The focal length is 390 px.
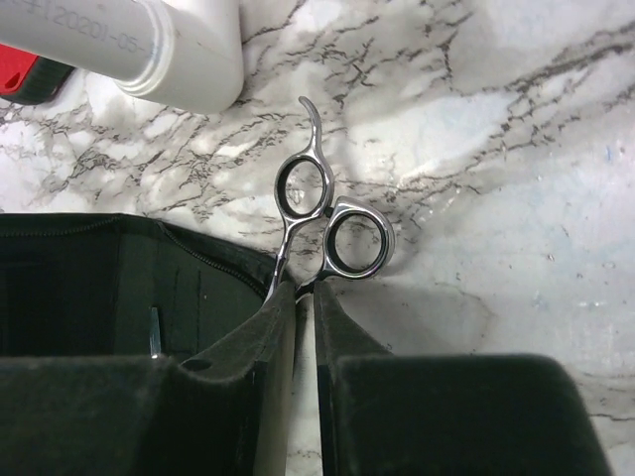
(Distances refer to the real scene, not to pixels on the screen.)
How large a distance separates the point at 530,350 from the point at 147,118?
0.202 metres

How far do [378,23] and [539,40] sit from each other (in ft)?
0.180

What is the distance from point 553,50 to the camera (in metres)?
0.119

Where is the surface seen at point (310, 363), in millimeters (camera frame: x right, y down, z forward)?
(-4, 54, 170)

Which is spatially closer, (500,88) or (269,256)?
(500,88)

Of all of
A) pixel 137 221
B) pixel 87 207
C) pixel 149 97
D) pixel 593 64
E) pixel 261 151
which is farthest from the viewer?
pixel 87 207

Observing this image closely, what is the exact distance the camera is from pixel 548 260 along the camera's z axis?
0.125 m

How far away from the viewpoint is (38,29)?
0.100 meters

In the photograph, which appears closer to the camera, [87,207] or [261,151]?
[261,151]

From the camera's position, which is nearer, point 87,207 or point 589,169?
point 589,169

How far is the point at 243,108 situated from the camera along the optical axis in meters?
0.173

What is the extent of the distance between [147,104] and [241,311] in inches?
4.65

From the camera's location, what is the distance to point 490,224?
13.2 cm

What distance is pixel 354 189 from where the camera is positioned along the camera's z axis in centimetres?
15.3

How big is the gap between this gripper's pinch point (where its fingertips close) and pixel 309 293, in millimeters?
15

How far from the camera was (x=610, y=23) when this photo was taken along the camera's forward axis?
0.113 m

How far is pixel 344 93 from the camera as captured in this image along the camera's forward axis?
0.151 metres

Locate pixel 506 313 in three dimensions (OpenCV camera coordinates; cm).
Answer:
(6.3, 2.5, 13.2)

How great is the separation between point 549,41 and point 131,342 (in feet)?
0.739

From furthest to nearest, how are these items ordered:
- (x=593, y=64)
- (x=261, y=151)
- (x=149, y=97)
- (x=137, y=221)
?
(x=137, y=221) → (x=261, y=151) → (x=149, y=97) → (x=593, y=64)

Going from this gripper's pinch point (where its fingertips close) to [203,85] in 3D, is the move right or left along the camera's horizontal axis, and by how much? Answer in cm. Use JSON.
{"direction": "left", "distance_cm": 3.7}

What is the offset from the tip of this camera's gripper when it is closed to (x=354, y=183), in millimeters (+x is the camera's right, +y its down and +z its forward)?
(20, -42, 4)

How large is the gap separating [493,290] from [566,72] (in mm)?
72

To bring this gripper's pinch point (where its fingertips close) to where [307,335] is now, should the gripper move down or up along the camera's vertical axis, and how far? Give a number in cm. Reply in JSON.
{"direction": "down", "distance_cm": 2.2}

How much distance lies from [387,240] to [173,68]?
94 mm

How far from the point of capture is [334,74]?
152mm

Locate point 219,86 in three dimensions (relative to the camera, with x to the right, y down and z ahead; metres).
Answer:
(-0.039, -0.060, 0.151)
